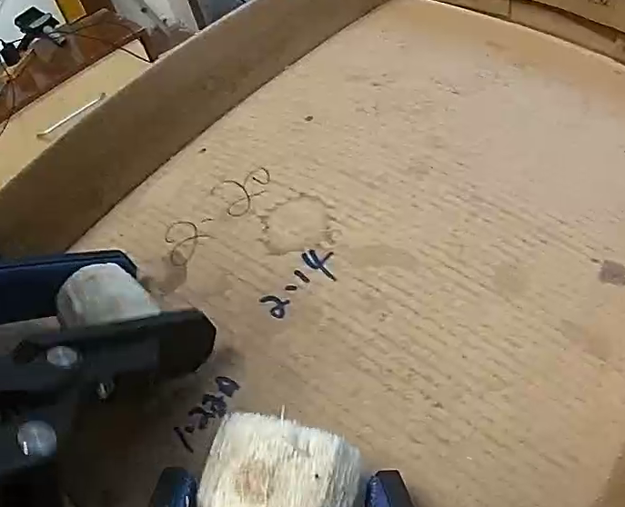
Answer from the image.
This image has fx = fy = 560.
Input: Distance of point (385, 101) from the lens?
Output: 22.7 centimetres.
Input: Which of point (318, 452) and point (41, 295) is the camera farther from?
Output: Point (41, 295).
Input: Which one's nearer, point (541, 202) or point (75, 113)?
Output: Point (541, 202).
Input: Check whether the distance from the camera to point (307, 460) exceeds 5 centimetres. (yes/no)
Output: Yes.
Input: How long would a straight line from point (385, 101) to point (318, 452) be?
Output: 16.4 centimetres.
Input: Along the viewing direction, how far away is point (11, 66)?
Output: 156.4 centimetres.
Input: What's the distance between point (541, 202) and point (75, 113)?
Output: 159.4 centimetres.
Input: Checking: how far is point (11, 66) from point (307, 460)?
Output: 187.4 centimetres.
